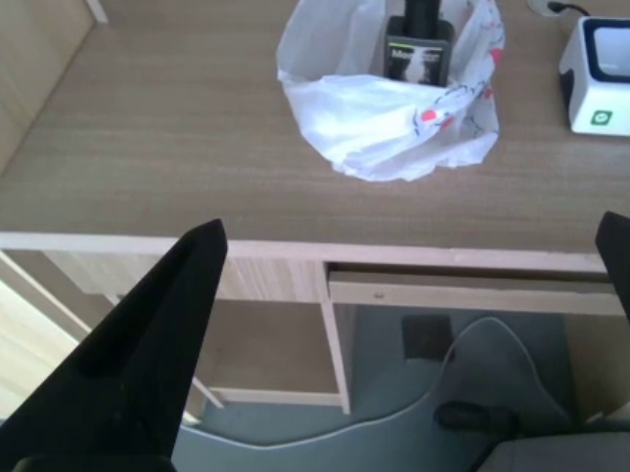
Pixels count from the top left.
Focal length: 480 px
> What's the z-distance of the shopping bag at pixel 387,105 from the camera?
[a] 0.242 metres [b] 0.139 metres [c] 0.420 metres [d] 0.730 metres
[c] 0.420 metres
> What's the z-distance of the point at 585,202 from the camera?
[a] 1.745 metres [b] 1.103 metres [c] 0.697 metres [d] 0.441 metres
[d] 0.441 metres
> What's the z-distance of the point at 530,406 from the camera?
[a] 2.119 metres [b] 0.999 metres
[b] 0.999 metres
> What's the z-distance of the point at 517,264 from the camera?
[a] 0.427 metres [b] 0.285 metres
[a] 0.427 metres
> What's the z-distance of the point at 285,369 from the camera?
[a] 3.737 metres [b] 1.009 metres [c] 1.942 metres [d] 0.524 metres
[b] 1.009 metres
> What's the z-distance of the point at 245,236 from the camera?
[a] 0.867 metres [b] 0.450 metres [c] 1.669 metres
[b] 0.450 metres
